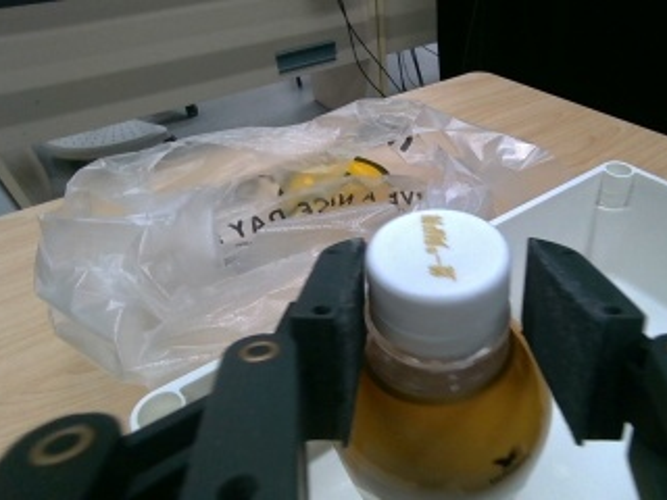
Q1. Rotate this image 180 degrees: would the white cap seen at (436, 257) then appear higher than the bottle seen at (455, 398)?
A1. No

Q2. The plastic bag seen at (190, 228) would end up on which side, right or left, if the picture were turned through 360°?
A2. Left

